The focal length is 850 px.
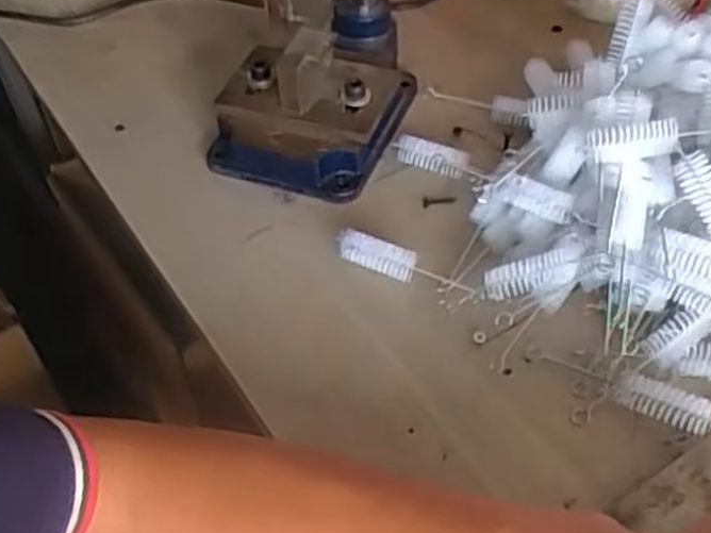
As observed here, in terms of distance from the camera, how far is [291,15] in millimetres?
542

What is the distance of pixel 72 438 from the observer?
1.275ft

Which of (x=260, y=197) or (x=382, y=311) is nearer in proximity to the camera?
(x=382, y=311)

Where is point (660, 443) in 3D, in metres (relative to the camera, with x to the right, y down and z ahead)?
(0.167, 0.097, 0.454)

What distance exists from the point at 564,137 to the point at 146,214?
0.285 metres

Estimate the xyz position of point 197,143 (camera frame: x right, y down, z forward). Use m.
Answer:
(-0.121, -0.095, 0.655)

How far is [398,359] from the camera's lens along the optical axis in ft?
1.641

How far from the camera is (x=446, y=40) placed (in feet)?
2.499

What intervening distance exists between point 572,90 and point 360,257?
0.177 metres

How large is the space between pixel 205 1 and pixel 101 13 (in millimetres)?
92

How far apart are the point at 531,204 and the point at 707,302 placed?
12.7 cm

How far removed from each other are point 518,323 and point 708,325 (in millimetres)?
109

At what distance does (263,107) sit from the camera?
1.999 feet

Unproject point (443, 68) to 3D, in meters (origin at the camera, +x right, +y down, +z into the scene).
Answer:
(0.078, -0.175, 0.744)

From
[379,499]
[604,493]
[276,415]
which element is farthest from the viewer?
[276,415]

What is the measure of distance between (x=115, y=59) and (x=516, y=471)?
507 millimetres

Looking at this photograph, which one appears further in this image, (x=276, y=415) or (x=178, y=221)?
(x=178, y=221)

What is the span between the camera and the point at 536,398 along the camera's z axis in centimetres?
47.9

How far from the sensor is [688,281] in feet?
1.530

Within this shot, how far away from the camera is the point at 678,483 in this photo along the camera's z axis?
1.394 feet

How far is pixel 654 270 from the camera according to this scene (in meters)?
0.478

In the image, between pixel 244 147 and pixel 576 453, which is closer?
pixel 576 453

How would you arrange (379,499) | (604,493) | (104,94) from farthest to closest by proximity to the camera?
(104,94)
(604,493)
(379,499)
